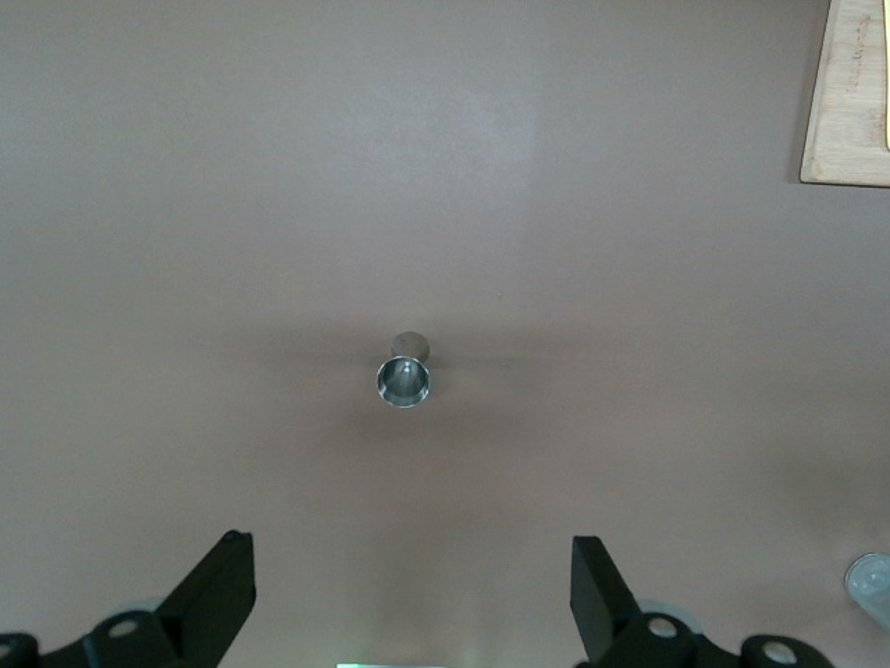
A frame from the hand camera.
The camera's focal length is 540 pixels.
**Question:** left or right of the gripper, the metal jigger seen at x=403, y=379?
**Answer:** Left.

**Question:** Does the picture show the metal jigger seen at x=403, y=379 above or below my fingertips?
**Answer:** Above.

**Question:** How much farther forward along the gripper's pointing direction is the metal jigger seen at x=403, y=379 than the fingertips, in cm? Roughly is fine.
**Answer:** 33 centimeters.

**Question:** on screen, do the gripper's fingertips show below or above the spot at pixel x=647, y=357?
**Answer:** Below.

